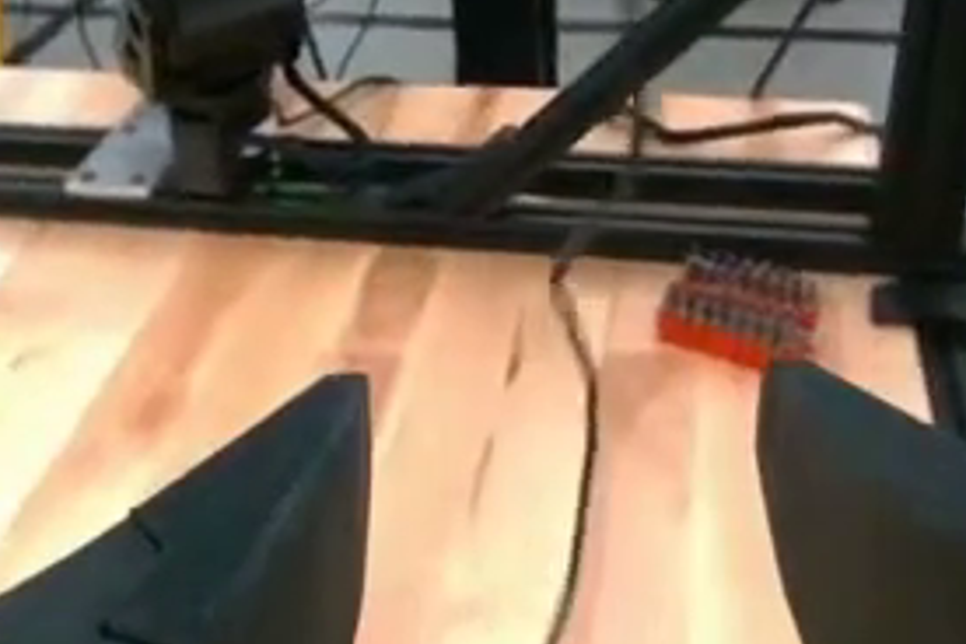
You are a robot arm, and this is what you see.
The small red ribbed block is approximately 0.07m in width.
